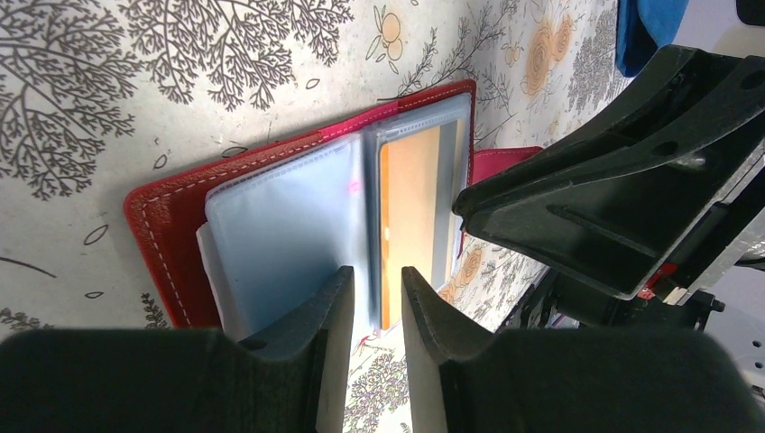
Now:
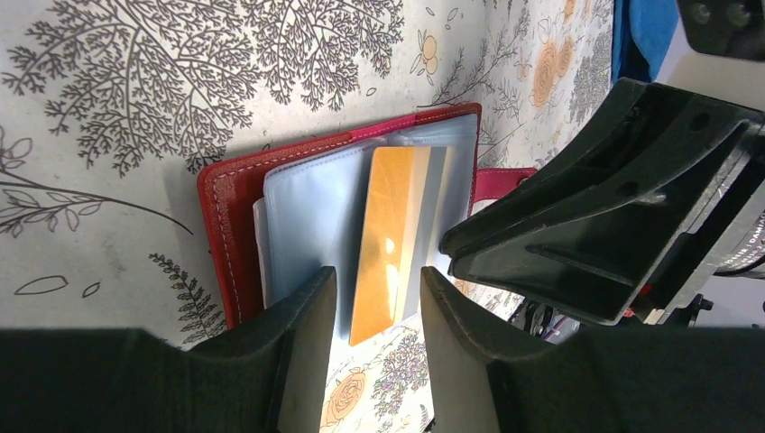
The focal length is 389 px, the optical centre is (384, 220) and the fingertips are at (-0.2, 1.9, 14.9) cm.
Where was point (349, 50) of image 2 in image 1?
[276, 31]
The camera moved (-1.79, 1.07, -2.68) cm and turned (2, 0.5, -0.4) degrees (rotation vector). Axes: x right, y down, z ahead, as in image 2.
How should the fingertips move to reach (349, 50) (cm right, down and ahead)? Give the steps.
Match in image 1: (276, 31)
Lens distortion: small
Corrected for the turn = (276, 31) rotated by (-2, -0.5, 0.4) degrees = (275, 46)
Disparity in x = 275 − 349 = -74 px
Pixels from centre = 275 − 384 = -109 px
Depth = (focal length × move right − pixels from centre × move ahead) / disparity = (389 × (-1.79) − (-109) × (-2.68)) / (-74) = (-696.31 − 292.12) / (-74) = -988.43 / (-74) = 13.4 cm
Right of the camera = (x − centre x) × depth / focal length = (349 − 384) × 13.4 / 389 = -1.2 cm
Down from the camera = (y − centre y) × depth / focal length = (50 − 220) × 13.4 / 389 = -5.9 cm
Offset = (right, down, depth) − fingertips = (-1.2, -5.9, 13.4) − (-0.2, 1.9, 14.9) = (-1.0, -7.8, -1.5) cm
Is that point where the fingertips would close? no
